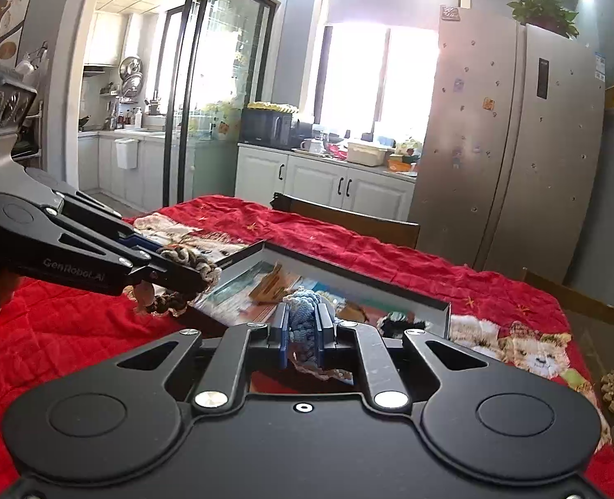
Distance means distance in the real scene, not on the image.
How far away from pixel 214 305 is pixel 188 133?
6.159ft

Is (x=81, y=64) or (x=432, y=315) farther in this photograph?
(x=81, y=64)

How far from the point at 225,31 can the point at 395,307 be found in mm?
2343

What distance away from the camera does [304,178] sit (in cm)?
204.1

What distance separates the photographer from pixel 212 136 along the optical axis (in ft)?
6.933

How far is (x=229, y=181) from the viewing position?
2420mm

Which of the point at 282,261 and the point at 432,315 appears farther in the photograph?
the point at 282,261

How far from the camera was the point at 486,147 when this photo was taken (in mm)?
1169

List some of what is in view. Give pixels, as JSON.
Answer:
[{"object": "blue-and-white crocheted scrunchie", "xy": [302, 306]}]

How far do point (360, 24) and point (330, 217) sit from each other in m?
1.993

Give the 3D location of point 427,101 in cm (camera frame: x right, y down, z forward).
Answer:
(87.7, -106.4, 191.5)

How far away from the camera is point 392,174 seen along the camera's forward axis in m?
1.755

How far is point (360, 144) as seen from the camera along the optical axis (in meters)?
1.934

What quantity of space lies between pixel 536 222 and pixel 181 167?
2.139 meters

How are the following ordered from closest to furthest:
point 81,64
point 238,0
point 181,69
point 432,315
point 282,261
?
point 432,315 → point 282,261 → point 81,64 → point 181,69 → point 238,0

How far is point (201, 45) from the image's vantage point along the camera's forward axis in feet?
5.446

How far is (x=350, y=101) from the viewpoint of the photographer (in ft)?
7.267

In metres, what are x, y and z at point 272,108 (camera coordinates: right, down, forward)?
(-0.250, -1.007, 2.029)
